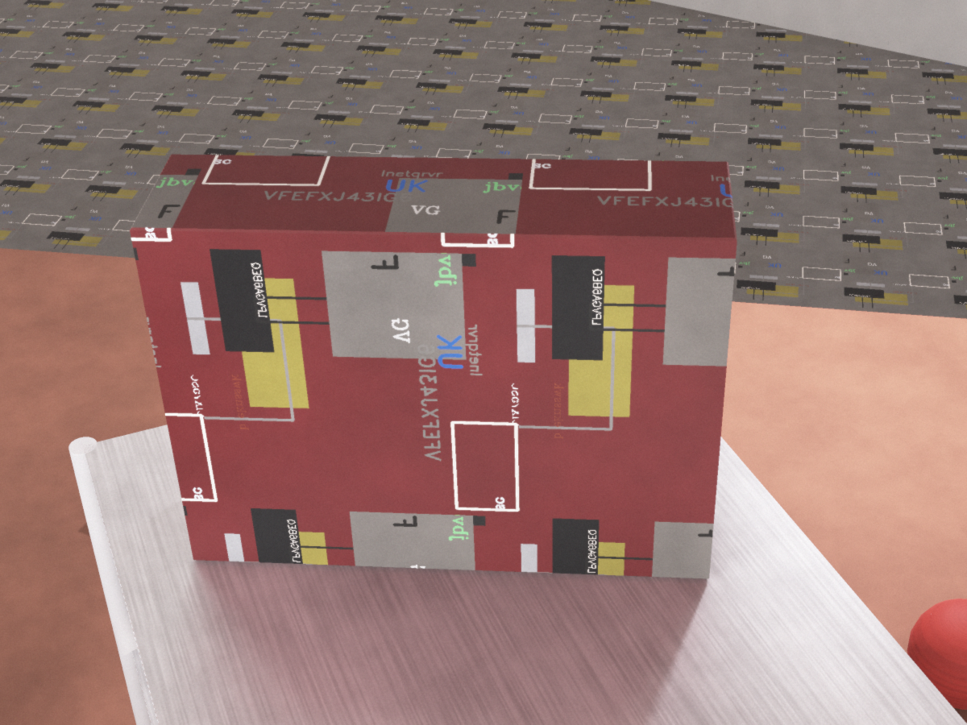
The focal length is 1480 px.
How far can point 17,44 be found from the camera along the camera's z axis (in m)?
3.867

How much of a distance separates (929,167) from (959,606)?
2.403m

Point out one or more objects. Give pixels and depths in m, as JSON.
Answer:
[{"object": "box", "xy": [443, 358], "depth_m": 0.592}]

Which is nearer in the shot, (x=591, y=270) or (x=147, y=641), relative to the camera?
(x=591, y=270)

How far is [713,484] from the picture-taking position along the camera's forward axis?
618 mm

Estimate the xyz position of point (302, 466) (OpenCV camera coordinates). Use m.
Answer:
(-0.077, 0.045, 0.631)

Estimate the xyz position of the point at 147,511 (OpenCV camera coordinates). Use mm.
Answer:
(-159, 71, 698)

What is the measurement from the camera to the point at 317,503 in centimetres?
64.3

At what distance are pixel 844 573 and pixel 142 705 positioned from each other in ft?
1.657

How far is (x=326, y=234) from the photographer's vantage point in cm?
56.3

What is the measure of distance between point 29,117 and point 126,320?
7.688ft

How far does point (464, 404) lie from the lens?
0.605 meters

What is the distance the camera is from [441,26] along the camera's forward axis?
388.3 centimetres

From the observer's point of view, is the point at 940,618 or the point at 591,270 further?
the point at 940,618

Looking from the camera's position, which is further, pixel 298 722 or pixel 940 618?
pixel 940 618

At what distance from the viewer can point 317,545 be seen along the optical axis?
25.88 inches

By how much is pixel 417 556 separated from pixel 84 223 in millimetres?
2586

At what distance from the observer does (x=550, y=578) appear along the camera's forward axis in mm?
654
